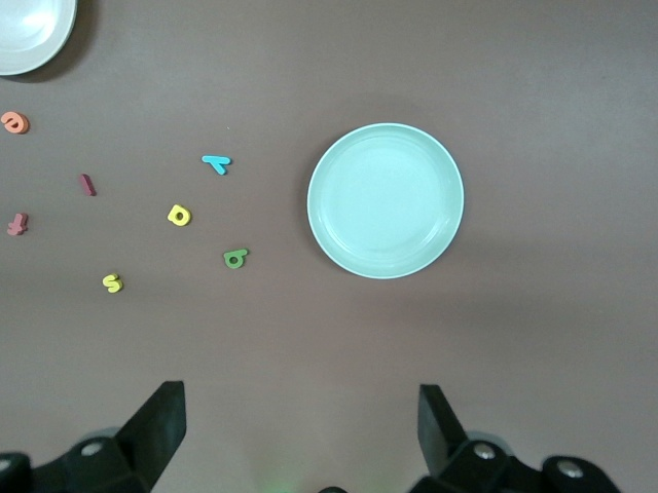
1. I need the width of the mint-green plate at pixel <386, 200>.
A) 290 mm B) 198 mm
B)
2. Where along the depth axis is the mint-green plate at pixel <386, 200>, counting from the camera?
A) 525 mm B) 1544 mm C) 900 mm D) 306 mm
A)
